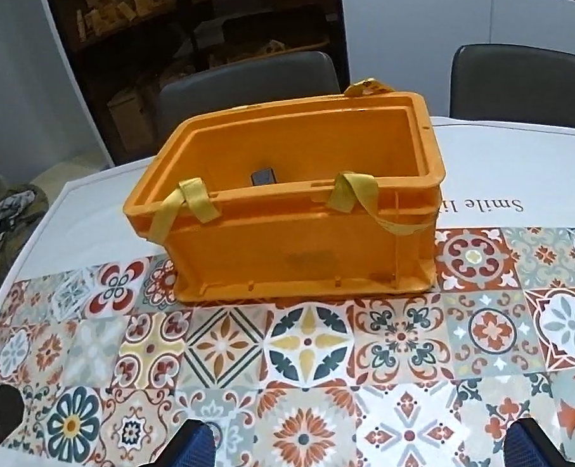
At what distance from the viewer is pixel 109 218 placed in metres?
0.642

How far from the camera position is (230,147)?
1.617ft

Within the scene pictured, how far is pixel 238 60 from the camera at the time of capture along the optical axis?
112.6 cm

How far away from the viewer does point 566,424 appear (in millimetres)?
245

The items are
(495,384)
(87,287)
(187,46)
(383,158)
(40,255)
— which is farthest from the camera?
(187,46)

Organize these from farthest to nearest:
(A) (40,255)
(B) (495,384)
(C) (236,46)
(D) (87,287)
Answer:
(C) (236,46)
(A) (40,255)
(D) (87,287)
(B) (495,384)

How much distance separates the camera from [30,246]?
2.188 ft

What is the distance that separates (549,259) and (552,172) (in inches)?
7.93

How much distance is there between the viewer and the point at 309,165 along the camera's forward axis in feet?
1.633

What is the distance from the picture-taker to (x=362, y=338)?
1.189 feet

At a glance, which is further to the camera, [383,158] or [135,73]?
[135,73]

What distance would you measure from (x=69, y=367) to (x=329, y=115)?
1.440 ft

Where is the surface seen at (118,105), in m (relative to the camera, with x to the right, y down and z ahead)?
(-0.607, -0.474, 1.252)

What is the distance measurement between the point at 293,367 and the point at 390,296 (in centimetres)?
12.5

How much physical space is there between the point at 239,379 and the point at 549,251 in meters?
0.381

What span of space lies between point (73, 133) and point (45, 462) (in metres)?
1.622

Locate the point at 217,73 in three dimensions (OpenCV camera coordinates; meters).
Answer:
(-0.152, -0.329, 0.748)

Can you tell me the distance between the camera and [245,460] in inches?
11.72

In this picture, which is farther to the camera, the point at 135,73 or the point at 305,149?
the point at 135,73

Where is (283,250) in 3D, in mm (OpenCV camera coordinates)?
(-4, 16, 375)

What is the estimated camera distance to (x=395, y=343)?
0.350 metres

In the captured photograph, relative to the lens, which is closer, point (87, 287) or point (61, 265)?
point (87, 287)

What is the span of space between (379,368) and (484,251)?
193 mm
